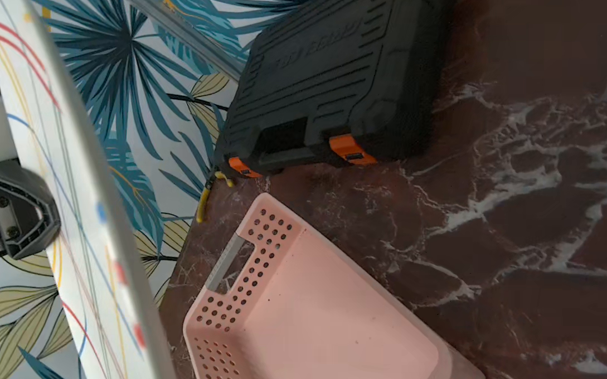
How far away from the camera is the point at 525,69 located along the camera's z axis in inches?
15.00

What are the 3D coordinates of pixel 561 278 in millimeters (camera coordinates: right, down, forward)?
(177, 59, 306)

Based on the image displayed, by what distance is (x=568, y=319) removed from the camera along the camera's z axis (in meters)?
0.29

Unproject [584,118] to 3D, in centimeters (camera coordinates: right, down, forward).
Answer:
(20.8, -5.0, 33.4)

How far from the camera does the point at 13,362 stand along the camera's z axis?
0.60m

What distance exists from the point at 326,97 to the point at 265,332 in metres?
0.28

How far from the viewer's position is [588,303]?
29.2 cm

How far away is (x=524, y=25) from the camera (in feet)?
1.31

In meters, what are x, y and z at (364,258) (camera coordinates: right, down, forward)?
(0.061, 0.069, 0.421)

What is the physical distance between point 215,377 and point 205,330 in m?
0.07

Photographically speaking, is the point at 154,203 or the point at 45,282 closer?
the point at 45,282

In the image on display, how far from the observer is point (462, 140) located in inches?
15.61

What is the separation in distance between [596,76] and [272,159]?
30.6cm

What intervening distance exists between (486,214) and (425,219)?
5.2 cm

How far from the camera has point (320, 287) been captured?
445mm

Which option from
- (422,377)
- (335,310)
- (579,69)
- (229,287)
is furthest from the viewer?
(229,287)

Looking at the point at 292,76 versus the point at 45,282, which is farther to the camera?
the point at 45,282

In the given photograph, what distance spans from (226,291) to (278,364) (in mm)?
110

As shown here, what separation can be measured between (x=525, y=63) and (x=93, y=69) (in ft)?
2.29

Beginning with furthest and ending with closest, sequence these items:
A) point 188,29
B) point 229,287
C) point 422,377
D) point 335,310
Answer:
1. point 188,29
2. point 229,287
3. point 335,310
4. point 422,377

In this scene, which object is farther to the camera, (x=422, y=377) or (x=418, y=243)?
(x=418, y=243)

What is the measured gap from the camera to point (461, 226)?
0.36m

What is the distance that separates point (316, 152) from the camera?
431mm
